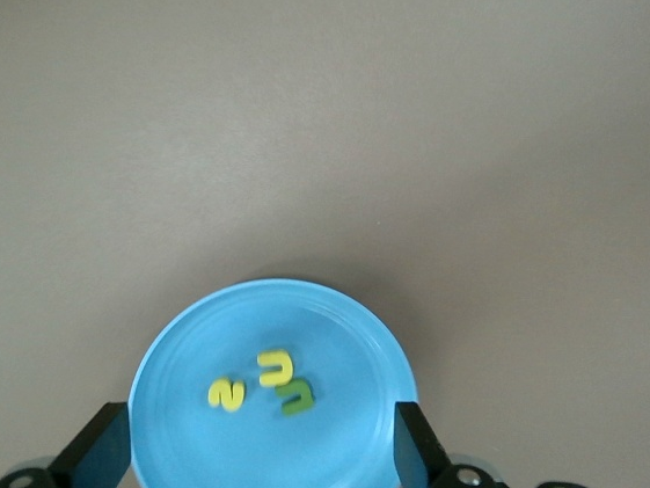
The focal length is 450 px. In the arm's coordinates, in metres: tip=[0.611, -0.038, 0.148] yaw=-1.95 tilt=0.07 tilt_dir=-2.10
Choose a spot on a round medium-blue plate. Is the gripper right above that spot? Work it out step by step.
Round medium-blue plate: pixel (187, 446)
Spot straight below the gripper: (261, 310)
Error right in the picture: about -0.055 m
Error up in the picture: about -0.094 m
Picture right, in the arm's axes = (cos(yaw), sin(yaw)) = (cos(-1.95), sin(-1.95)) = (-0.370, -0.929)
Picture up, in the arm's axes = (-sin(yaw), cos(yaw)) = (0.929, -0.370)
Move = error right * picture right + error up * picture up = -0.055 * (-0.370, -0.929) + (-0.094) * (0.929, -0.370) = (-0.067, 0.086) m
Goal = tip + move = (0.611, -0.038) + (-0.067, 0.086) = (0.544, 0.048) m
Distance to move = sqrt((-0.067)^2 + 0.086^2) = 0.109 m
Lined up (within 0.02 m)? 0.109 >= 0.02, so no
